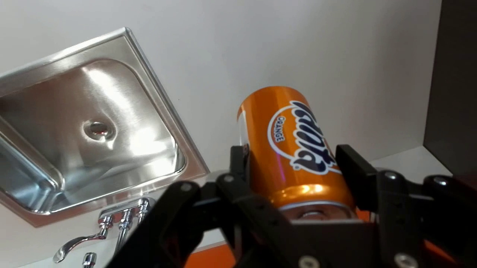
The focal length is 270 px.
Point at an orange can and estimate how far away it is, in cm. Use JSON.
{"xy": [297, 178], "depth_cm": 13.2}
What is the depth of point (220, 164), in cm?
64.9
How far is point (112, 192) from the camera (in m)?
0.67
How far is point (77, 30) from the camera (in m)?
0.44
